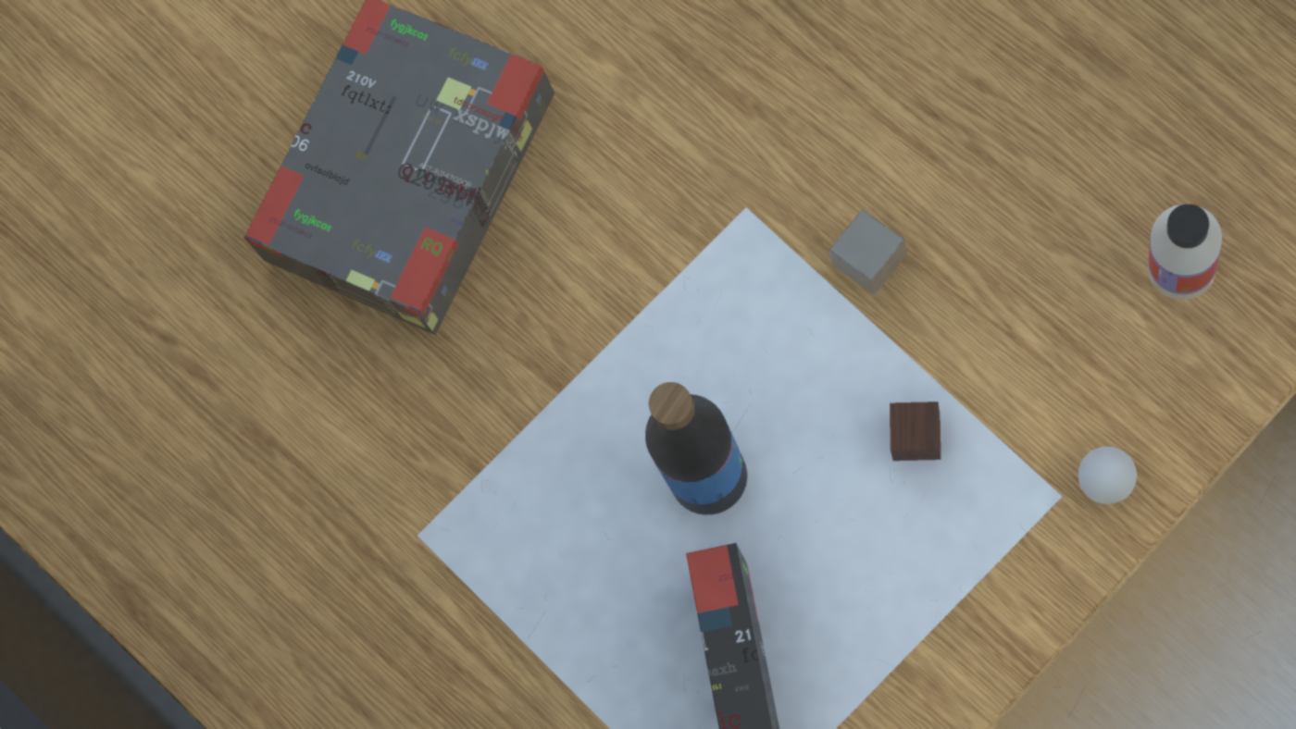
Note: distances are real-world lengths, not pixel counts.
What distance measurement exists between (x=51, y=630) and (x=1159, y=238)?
33.72 inches

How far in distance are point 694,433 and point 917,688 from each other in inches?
11.06

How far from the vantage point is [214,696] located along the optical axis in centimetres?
225.1

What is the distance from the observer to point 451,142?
7.454 ft

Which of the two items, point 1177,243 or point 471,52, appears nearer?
point 1177,243

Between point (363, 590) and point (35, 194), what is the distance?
432 mm

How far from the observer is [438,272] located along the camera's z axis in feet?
7.370

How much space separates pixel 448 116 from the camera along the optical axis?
227.8 centimetres

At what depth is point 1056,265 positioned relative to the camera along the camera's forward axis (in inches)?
88.55

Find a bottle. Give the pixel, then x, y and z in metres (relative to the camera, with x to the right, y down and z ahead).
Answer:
[1184, 252], at (0.390, -0.082, 2.143)

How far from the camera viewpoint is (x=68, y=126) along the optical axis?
238.9 centimetres

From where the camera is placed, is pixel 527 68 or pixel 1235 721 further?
pixel 1235 721

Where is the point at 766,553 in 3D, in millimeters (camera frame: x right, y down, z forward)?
(90, 143, 2221)

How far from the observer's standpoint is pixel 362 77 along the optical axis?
90.39 inches

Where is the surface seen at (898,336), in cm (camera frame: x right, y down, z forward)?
(19.1, -2.2, 225.1)

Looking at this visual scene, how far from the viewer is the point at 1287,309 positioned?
7.273 ft

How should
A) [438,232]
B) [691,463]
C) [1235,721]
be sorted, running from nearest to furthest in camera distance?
[691,463] → [438,232] → [1235,721]

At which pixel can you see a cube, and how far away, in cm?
(915, 431), 219.2 cm

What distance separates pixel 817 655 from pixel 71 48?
0.791 meters
